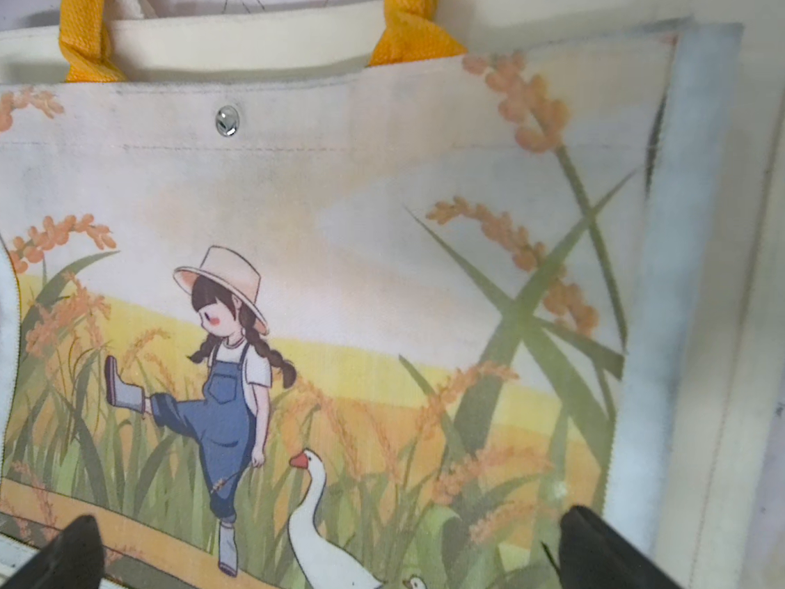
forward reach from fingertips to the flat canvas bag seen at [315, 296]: 10.3 cm
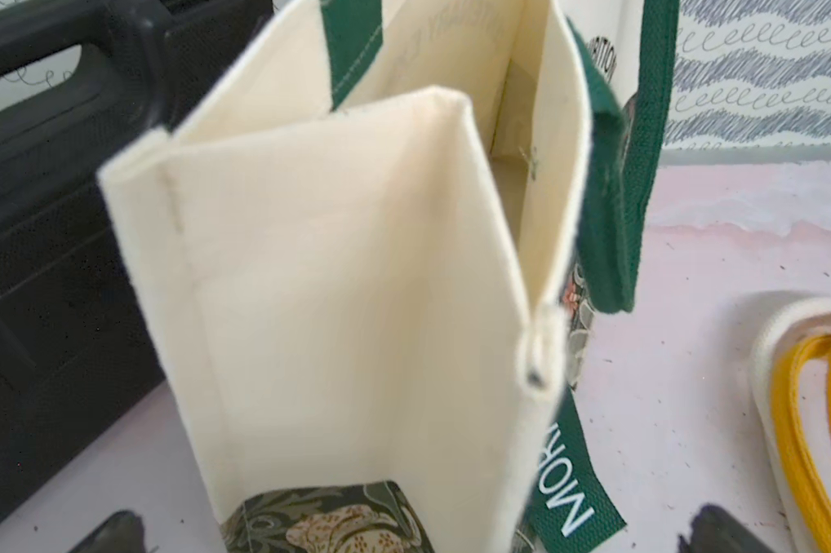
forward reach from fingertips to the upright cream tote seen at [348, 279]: 3.9 cm
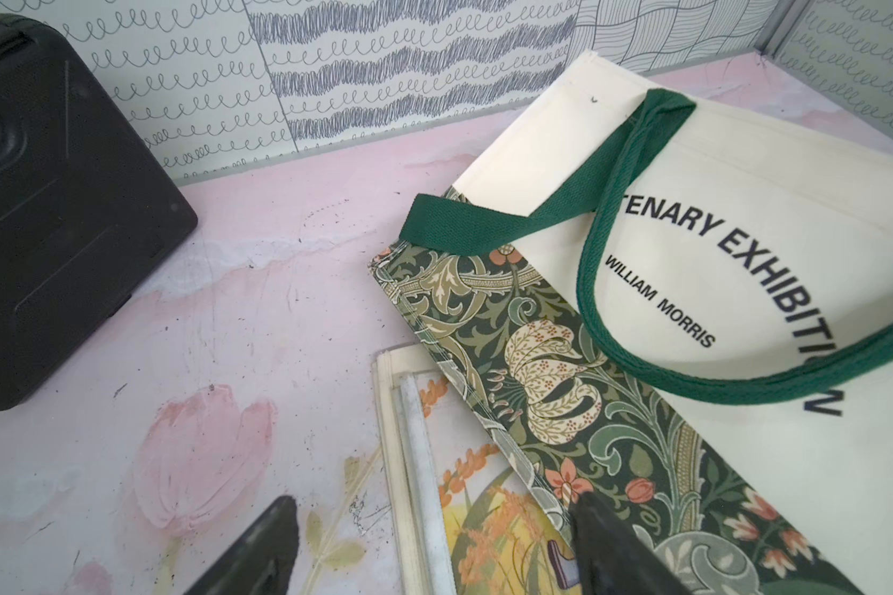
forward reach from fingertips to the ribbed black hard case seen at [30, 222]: 21.1 cm
